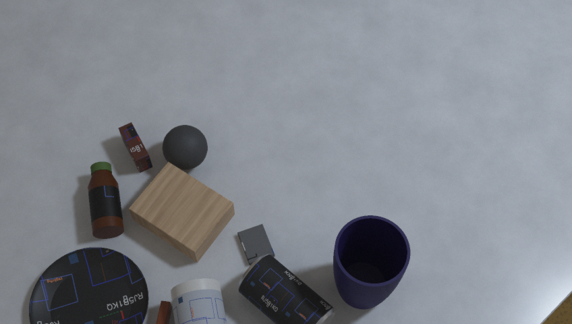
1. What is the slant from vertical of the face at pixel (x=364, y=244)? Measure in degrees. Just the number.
6
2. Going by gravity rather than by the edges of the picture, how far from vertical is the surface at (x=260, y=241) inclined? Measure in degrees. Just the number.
90
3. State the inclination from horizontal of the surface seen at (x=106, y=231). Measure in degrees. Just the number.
90
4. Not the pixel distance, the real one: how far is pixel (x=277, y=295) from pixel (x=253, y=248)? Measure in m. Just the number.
0.108
